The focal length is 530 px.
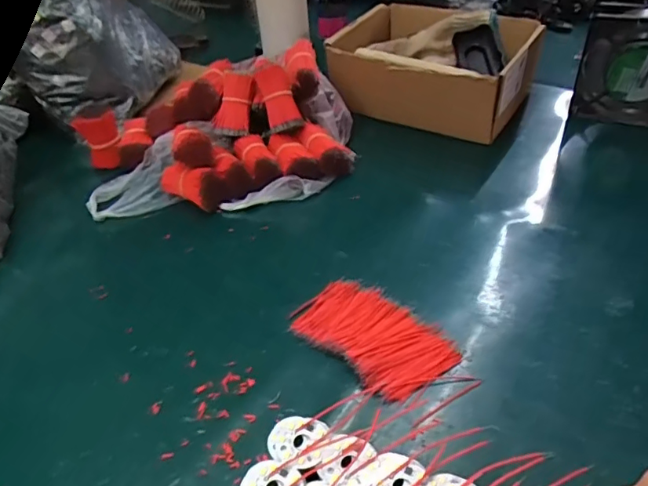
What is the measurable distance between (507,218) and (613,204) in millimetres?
113

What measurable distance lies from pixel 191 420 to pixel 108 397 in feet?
0.213

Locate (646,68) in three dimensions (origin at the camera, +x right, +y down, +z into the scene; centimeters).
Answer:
(33.5, -18.2, 55.0)

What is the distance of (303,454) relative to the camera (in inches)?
11.94

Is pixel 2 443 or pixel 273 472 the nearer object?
pixel 273 472

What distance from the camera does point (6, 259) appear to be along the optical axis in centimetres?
48.7

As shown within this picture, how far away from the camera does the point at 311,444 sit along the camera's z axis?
0.308m

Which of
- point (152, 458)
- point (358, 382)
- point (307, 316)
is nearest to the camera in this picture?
point (152, 458)

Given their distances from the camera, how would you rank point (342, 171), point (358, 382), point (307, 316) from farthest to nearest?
point (342, 171)
point (307, 316)
point (358, 382)

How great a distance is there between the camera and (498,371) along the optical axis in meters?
0.364

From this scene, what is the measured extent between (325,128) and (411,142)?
0.338ft

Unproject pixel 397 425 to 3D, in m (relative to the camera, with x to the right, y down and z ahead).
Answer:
(0.047, 0.117, 0.338)

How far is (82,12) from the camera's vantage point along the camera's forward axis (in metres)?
0.610

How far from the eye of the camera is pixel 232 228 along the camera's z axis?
50.7 centimetres

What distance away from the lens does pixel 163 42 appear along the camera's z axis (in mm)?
752

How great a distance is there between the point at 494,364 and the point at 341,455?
134 millimetres

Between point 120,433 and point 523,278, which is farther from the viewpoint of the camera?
point 523,278

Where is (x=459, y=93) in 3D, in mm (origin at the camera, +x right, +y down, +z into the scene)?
(145, -160, 567)

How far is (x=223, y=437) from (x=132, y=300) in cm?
15.8

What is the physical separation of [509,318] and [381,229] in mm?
152

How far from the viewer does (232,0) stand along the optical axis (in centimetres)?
99.8

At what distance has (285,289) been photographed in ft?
1.462

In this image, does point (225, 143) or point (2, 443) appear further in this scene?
point (225, 143)
